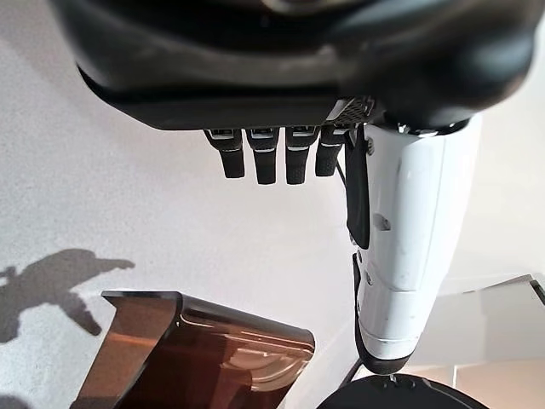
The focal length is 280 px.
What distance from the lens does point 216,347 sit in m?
0.358

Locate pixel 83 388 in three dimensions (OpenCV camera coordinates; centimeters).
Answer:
(-33.7, 32.4, 46.9)

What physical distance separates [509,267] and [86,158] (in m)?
1.843

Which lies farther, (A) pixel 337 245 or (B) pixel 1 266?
(A) pixel 337 245

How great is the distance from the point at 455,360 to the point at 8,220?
4.323 ft

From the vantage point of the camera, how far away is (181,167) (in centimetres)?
78.8

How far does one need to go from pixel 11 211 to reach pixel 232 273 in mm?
504

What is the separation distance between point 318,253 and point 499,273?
102.8 centimetres

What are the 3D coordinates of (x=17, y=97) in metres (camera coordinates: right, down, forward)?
(-0.522, -0.203, 0.544)

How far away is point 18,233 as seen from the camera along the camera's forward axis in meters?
0.473

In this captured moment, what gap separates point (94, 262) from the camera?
0.548 metres

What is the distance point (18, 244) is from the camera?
1.538 ft

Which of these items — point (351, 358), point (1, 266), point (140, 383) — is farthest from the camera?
point (351, 358)

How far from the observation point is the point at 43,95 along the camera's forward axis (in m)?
0.582

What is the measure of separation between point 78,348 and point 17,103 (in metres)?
0.483

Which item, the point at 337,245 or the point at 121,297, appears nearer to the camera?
the point at 121,297

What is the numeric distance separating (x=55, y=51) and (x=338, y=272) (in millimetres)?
1186

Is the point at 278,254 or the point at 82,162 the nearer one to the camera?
the point at 82,162

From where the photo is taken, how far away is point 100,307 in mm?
530

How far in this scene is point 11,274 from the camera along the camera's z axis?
1.476ft

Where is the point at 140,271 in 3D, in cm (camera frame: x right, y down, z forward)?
(-31.1, 15.9, 61.1)

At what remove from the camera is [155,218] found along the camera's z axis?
0.680m

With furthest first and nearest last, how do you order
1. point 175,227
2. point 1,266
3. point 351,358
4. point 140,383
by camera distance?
point 351,358, point 175,227, point 1,266, point 140,383
